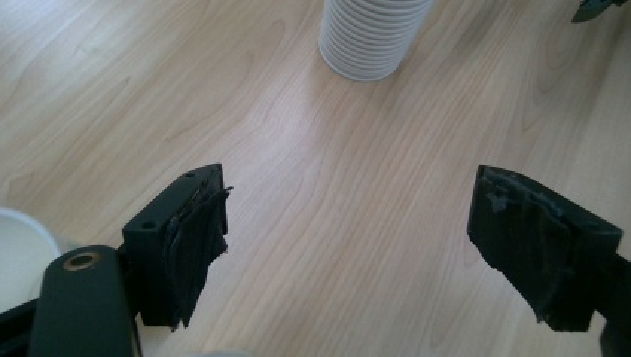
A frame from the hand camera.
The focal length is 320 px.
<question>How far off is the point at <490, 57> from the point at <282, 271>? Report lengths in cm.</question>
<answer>I get 25.7 cm.</answer>
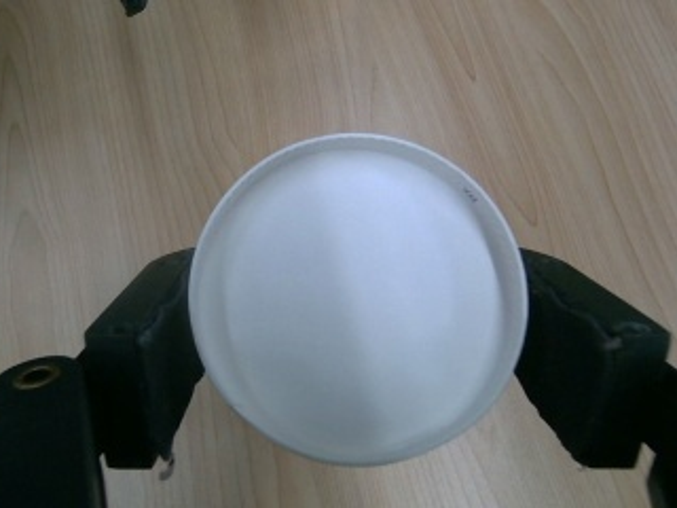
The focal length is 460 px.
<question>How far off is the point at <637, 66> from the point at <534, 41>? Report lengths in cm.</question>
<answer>I get 6.6 cm.</answer>
